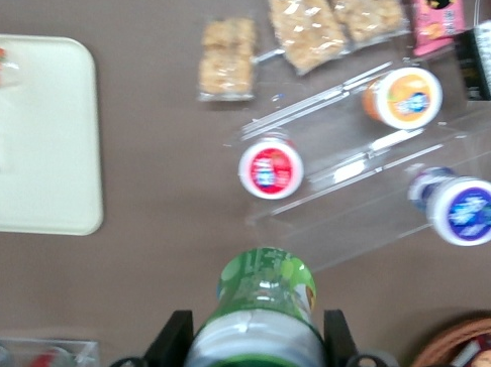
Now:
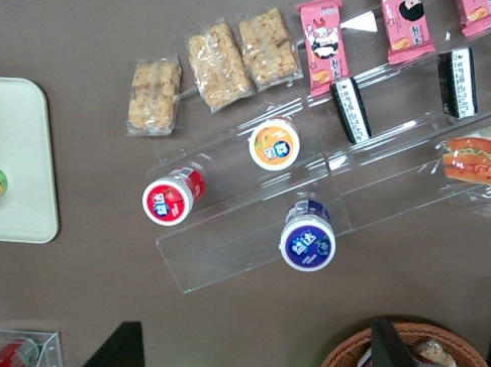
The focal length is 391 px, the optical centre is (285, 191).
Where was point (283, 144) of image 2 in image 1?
[421, 96]
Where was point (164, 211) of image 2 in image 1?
[269, 181]
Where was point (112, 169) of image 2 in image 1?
[169, 146]
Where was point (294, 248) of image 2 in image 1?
[454, 216]
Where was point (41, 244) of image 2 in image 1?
[80, 236]
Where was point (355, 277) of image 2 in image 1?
[444, 268]
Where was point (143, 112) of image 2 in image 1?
[219, 73]
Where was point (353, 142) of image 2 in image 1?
[488, 98]
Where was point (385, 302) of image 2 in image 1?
[476, 296]
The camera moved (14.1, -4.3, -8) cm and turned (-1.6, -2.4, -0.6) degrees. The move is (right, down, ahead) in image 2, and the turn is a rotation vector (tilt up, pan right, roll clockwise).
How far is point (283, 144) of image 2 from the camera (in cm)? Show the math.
Match in image 1: (421, 96)
Lens distortion: small
Without the rotation = (421, 96) rotated by (1.6, 2.4, 0.6) degrees = (442, 84)
Shift in x = 442 - 283 = 159 px
Pixels from centre = 442 - 285 = 157 px
Depth = (focal length * move right - pixels from centre * move ahead) / shift = (391 * 14.1 - 157 * (-8)) / 159 = (5513.1 - (-1256)) / 159 = 6769.1 / 159 = 42.6 cm
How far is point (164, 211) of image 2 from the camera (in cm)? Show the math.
Match in image 1: (269, 181)
Lens distortion: small
Without the rotation = (269, 181) rotated by (1.6, 2.4, 0.6) degrees = (286, 170)
Shift in x = 286 - 164 = 122 px
Pixels from centre = 286 - 285 = 1 px
Depth = (focal length * move right - pixels from centre * move ahead) / shift = (391 * 14.1 - 1 * (-8)) / 122 = (5513.1 - (-8)) / 122 = 5521.1 / 122 = 45.3 cm
